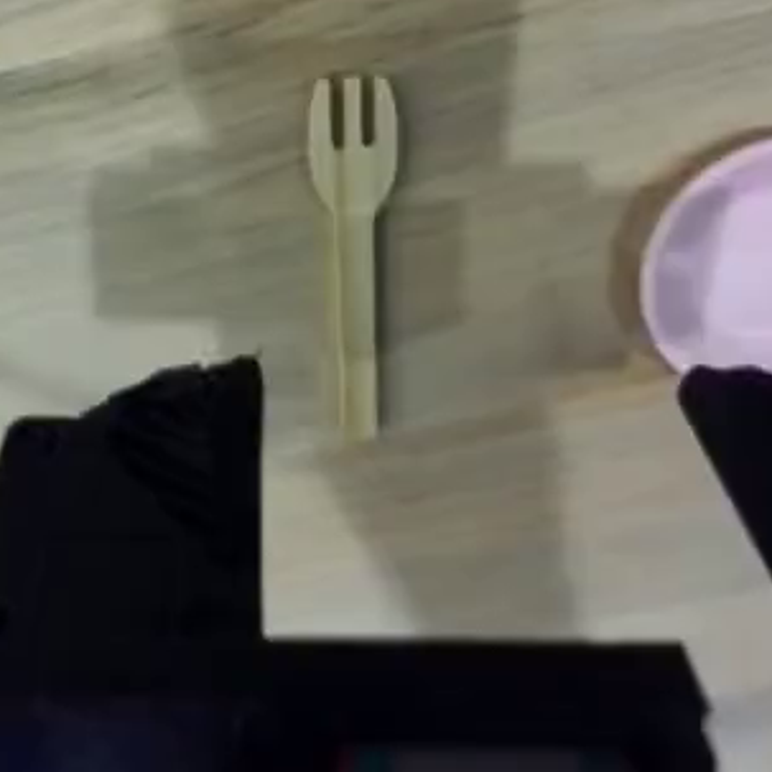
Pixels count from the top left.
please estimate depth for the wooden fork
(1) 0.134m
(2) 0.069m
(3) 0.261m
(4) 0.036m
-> 3
